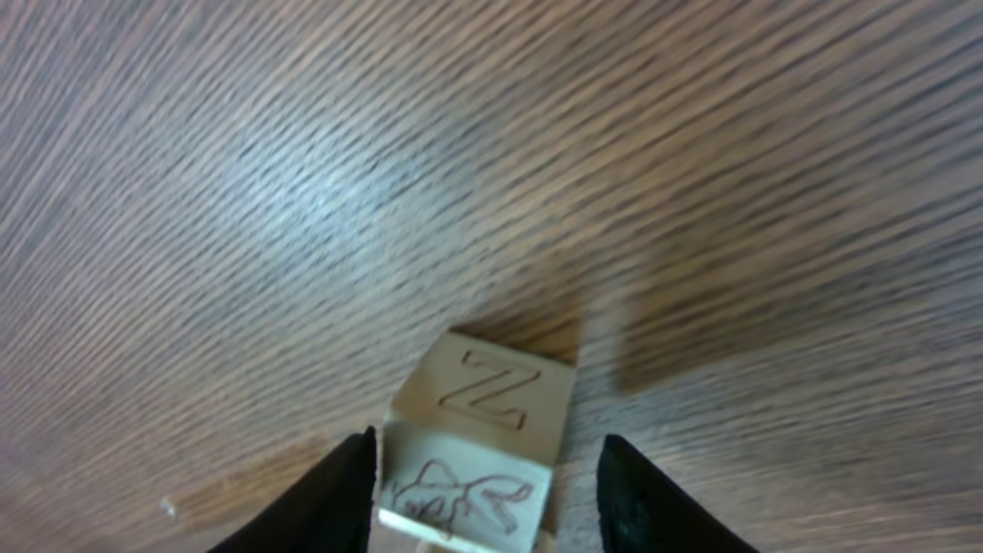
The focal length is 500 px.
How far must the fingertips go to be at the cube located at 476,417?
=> approx. 1.0 centimeters
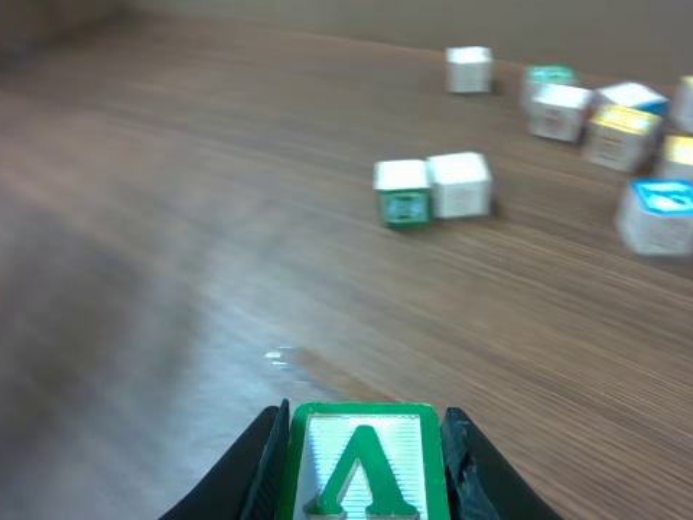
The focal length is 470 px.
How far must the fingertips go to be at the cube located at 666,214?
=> approx. 22.3 centimeters
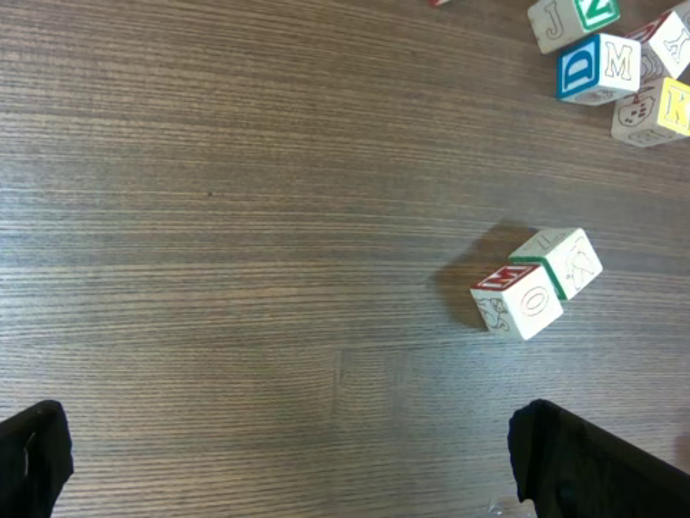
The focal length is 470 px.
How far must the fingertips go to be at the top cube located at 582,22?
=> approx. 28.1 centimeters
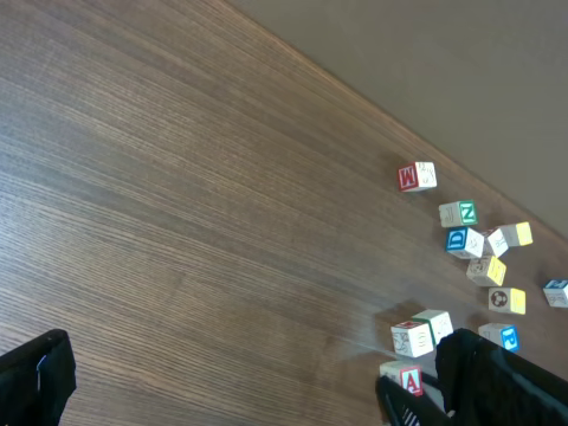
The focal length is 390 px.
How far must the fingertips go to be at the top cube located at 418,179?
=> approx. 40.7 centimeters
